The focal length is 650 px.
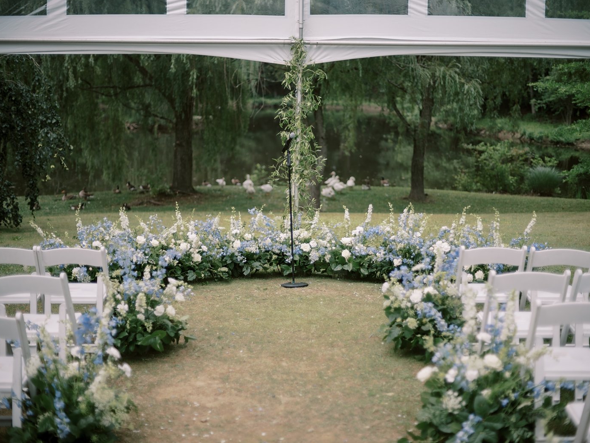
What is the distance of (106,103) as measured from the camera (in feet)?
45.0

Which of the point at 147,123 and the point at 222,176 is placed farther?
the point at 222,176

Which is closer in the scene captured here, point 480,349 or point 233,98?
point 480,349

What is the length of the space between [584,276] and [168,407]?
8.14 feet

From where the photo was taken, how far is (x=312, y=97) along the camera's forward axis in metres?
8.00

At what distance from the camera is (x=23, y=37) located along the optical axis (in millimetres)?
7379

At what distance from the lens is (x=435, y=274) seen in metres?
4.59

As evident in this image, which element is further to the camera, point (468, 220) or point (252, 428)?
point (468, 220)

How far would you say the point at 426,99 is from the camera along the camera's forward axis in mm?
14021

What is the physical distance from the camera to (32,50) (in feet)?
24.4

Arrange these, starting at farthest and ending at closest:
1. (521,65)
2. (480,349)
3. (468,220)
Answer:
(521,65)
(468,220)
(480,349)

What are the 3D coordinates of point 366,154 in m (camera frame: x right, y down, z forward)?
(2.48, -2.32, 22.72)

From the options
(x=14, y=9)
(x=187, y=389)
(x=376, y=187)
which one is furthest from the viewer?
(x=376, y=187)

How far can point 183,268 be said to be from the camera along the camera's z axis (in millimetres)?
6921

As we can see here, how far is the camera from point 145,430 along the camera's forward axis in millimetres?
3529

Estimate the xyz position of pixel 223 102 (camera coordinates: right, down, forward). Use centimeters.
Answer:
(-151, -252, 1381)

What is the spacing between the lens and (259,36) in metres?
7.62

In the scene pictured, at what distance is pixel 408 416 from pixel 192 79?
977cm

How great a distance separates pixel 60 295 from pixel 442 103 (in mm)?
12775

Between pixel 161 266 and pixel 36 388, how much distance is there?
2825 millimetres

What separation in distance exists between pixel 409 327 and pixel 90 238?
366 cm

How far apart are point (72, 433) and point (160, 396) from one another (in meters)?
0.95

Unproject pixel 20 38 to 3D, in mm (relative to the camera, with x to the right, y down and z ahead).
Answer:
(-3091, -2060, 7344)
